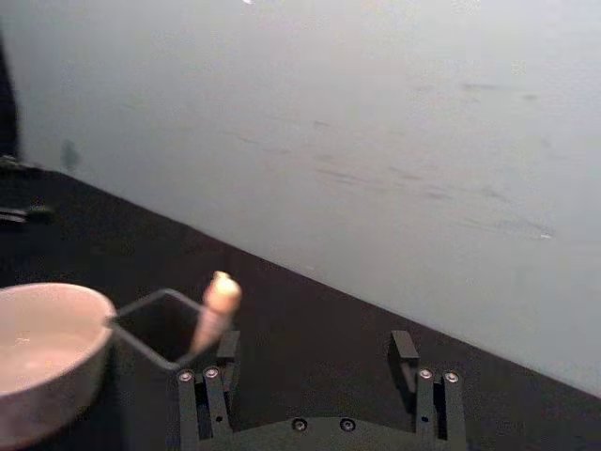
Input: Tell me: pixel (50, 95) or pixel (521, 373), which is nearer the camera?
Output: pixel (521, 373)
Input: Tell me the distance between the camera and pixel (516, 132).
Output: around 36.2 cm
Input: Report the point-to-point distance between pixel (407, 23) and pixel (120, 218).
Output: around 54.0 cm
Input: Estimate depth: pixel (256, 214).
Output: around 56.9 cm
Input: which one is more distant pixel (471, 48) or pixel (120, 218)
Output: pixel (120, 218)
Input: What distance separates pixel (407, 23) from the camera?
Output: around 38.6 cm
Input: Now find how far pixel (521, 373) is from pixel (50, 95).
Output: around 96.1 cm
